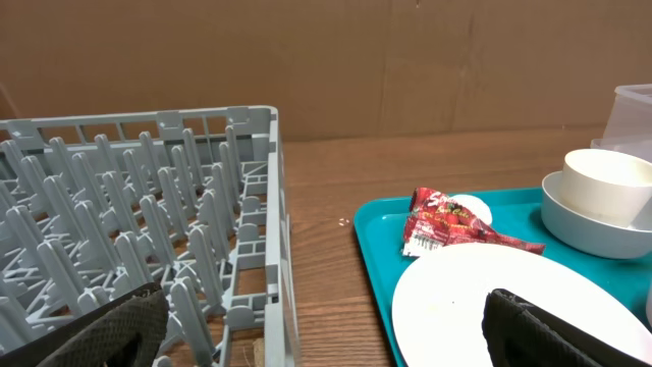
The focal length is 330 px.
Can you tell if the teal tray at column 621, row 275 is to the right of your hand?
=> Yes
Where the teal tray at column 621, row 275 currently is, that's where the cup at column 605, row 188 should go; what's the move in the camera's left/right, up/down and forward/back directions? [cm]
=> Right: 3.1 cm / down: 8.5 cm / forward: 1.8 cm
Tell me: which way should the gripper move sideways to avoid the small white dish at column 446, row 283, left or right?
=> Left
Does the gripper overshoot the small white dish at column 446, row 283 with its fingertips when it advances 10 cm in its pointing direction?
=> No
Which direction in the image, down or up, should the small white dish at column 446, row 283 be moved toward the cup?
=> Up
